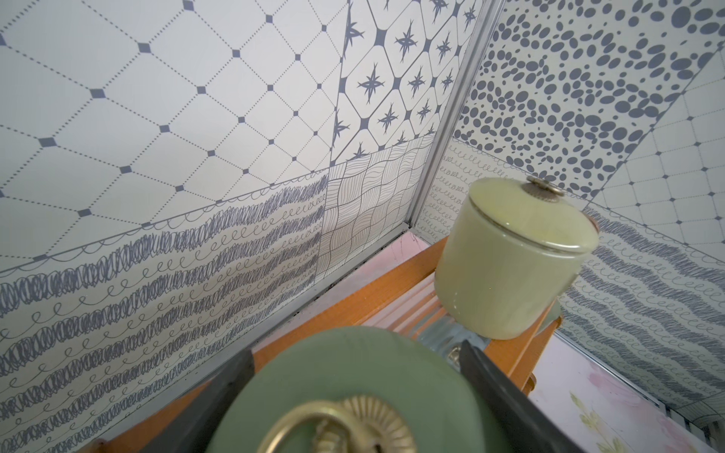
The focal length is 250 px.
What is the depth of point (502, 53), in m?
0.534
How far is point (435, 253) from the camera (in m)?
0.243
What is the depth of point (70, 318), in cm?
23.3
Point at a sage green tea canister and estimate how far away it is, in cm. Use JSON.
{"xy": [522, 239], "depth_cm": 14.3}
